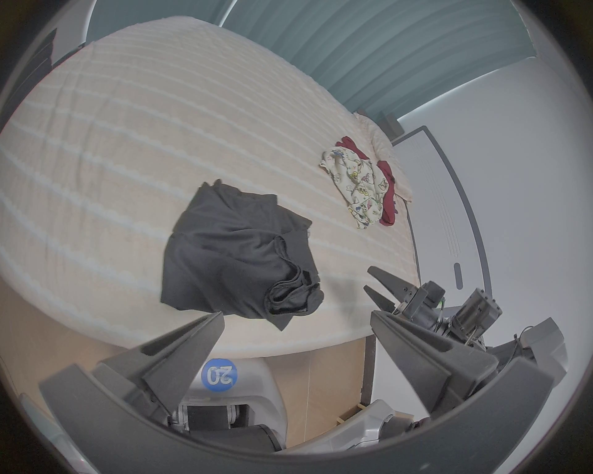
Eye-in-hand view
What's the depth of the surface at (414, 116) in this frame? 1.098m.
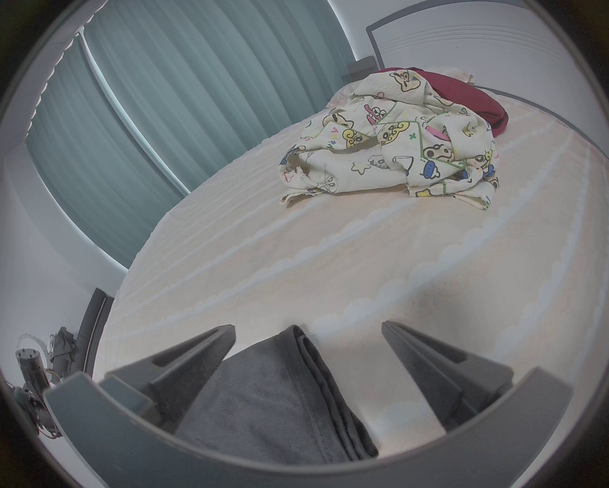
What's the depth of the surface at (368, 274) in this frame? 0.131m.
